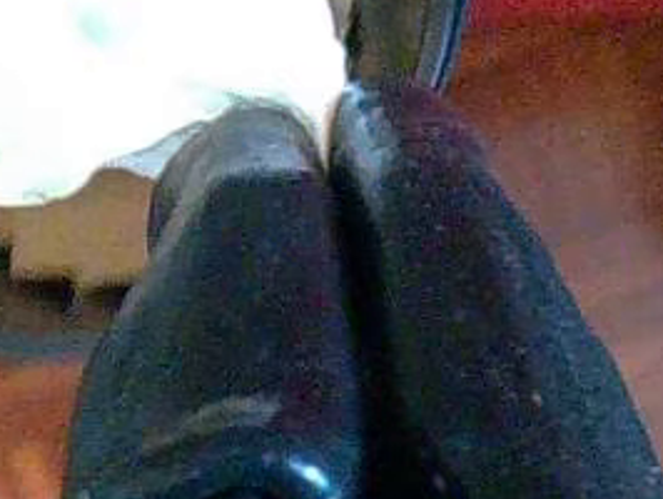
[request] closest to cam between the point at x=238, y=190 and the point at x=646, y=170? Answer in a sentence.
[reply] Measured from the camera, the closer of the point at x=238, y=190 and the point at x=646, y=170 is the point at x=238, y=190.
[request] closest to cam between the point at x=365, y=98 and the point at x=13, y=460? Answer in a sentence.
[reply] Measured from the camera, the closer of the point at x=365, y=98 and the point at x=13, y=460 is the point at x=365, y=98.
[request] From the camera, how far is the point at x=18, y=432? Answer in cm. Roughly is fine. Answer in a sentence.
[reply] In this image, the depth of the point at x=18, y=432 is roughly 64 cm.
